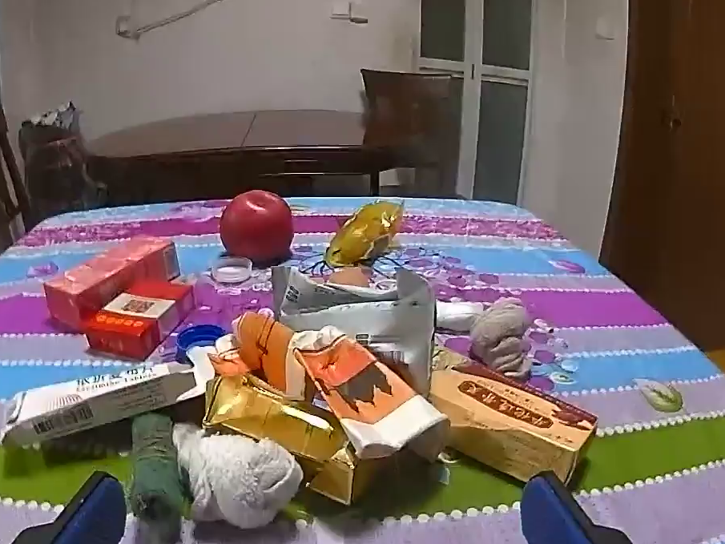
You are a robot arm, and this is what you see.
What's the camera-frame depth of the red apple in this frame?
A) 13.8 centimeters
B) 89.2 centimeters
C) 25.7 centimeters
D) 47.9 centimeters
D) 47.9 centimeters

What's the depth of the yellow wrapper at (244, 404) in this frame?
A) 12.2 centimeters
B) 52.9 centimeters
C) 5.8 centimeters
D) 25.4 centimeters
D) 25.4 centimeters

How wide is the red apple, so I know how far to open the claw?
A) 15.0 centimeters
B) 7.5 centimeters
B) 7.5 centimeters

